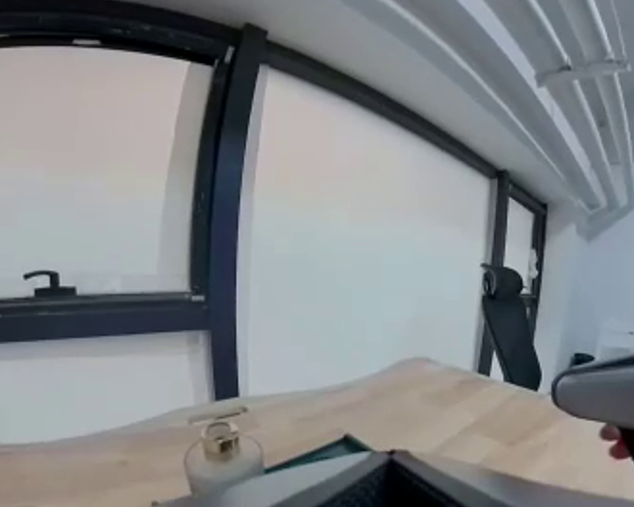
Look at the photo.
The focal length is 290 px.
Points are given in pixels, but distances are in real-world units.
How far do you reckon the spot at (371, 206) is from the spot at (177, 77)? -> 0.79 m.
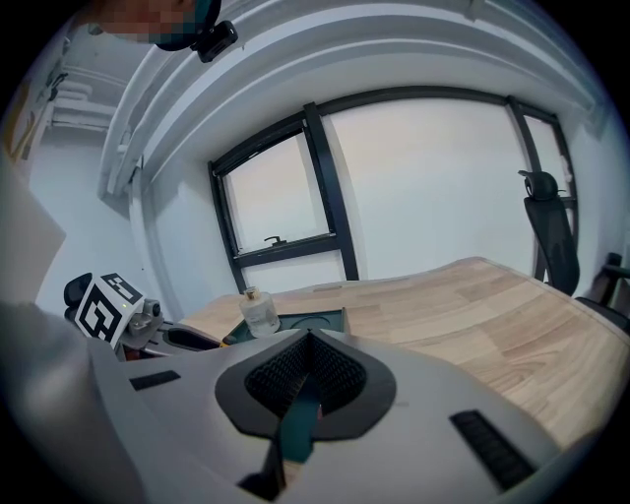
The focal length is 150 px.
How far do you reckon the spot at (401, 325) is from the spot at (393, 263)? -> 0.62 m.
